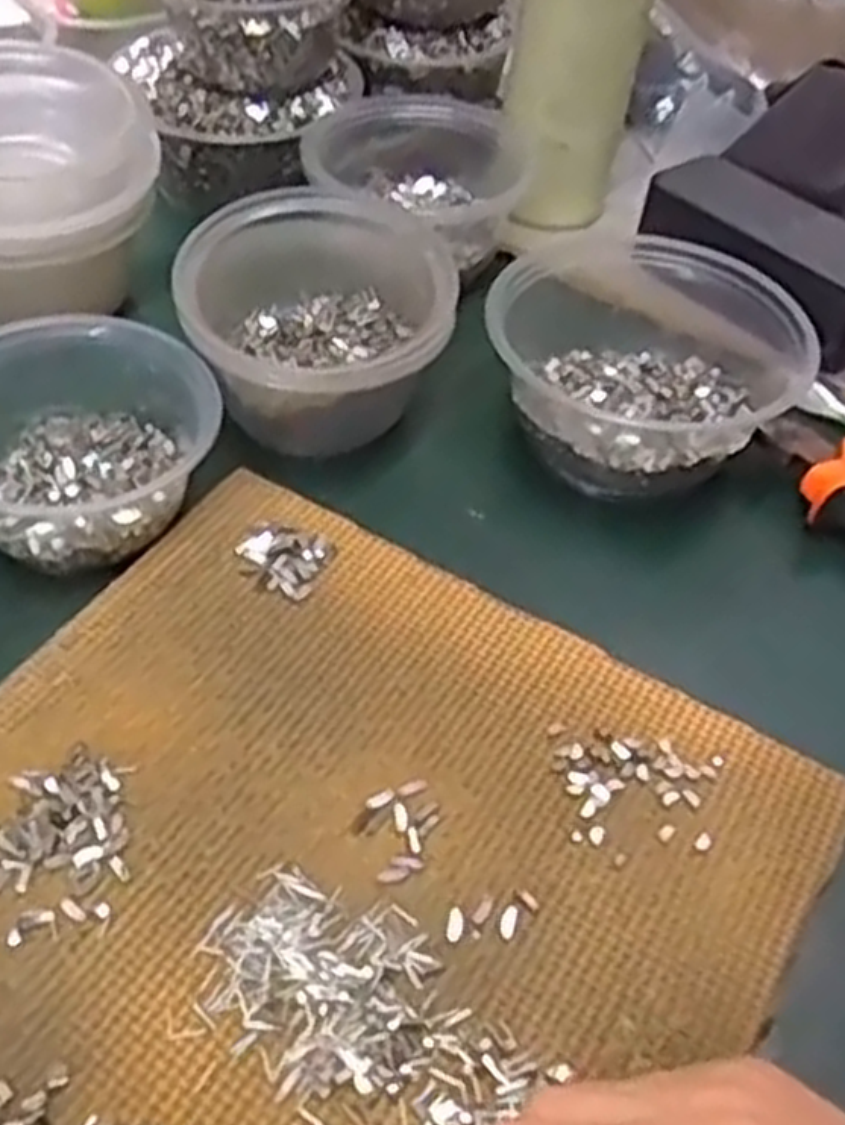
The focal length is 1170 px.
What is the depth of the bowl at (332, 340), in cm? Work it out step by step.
Opposite edges: (172, 303), (458, 303)
Real size ≈ 12.4 cm
Apparent size = 458 − 172 = 286 px
Depth = focal length × real size / apparent size = 1170 × 12.4 / 286 = 50.7 cm
